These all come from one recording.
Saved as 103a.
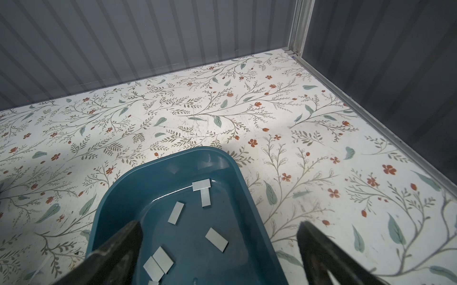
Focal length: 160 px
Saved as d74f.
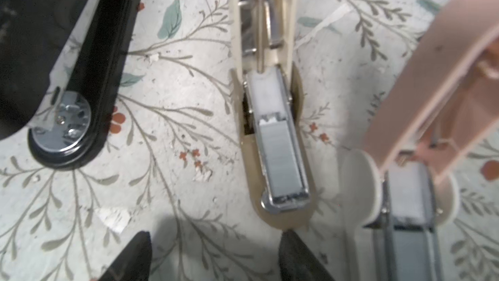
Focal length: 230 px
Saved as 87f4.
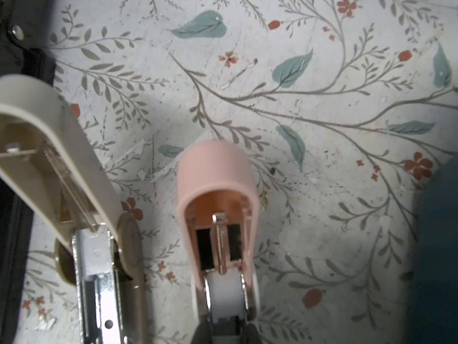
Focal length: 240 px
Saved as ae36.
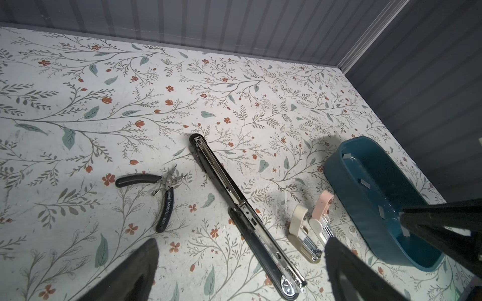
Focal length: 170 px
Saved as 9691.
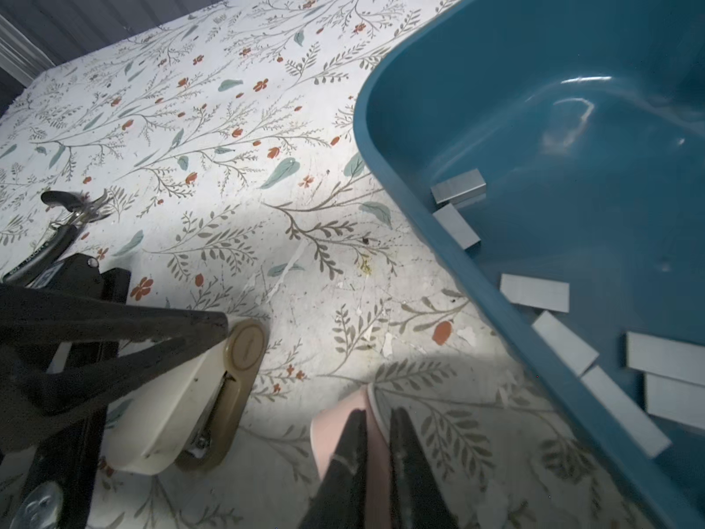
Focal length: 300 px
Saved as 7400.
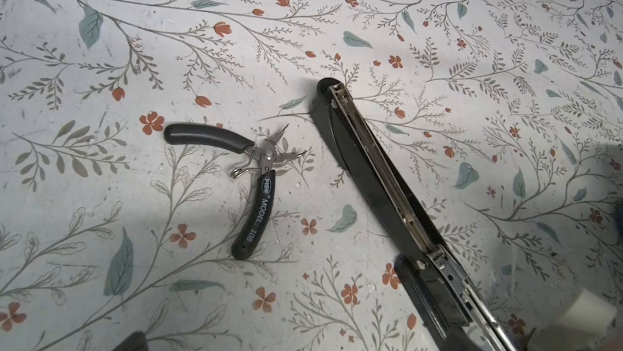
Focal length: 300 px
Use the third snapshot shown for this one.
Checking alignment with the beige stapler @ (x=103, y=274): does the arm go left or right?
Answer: left
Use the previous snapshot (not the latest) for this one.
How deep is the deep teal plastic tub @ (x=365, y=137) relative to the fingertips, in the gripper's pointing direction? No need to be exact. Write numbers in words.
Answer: fifty-four millimetres
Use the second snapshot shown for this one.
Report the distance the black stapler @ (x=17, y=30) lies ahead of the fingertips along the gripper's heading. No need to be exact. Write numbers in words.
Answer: twelve millimetres
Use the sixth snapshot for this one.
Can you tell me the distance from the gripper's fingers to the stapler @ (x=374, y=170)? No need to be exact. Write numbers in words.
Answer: one hundred forty-two millimetres
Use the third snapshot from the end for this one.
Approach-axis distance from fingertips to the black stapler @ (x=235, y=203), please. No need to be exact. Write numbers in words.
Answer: one hundred forty-three millimetres
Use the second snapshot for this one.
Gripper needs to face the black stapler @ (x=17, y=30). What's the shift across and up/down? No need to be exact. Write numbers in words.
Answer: left by fifty-nine millimetres, up by seventy-seven millimetres
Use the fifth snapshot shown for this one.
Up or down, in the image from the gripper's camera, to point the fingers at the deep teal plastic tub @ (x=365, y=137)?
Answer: up
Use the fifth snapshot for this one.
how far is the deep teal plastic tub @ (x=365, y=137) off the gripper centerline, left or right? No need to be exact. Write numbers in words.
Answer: left by three millimetres
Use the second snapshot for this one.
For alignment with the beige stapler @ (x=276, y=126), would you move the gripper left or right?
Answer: right
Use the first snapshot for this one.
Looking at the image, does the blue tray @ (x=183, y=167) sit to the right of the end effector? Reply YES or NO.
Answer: NO
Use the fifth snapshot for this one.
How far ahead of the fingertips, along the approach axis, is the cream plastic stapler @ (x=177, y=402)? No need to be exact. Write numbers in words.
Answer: eighteen millimetres
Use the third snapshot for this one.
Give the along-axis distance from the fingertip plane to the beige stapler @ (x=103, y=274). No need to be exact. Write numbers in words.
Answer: seventeen millimetres
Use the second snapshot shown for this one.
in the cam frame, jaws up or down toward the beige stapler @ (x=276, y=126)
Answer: up
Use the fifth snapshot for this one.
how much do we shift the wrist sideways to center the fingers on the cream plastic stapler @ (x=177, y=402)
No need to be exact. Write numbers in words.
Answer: left by seventy-seven millimetres
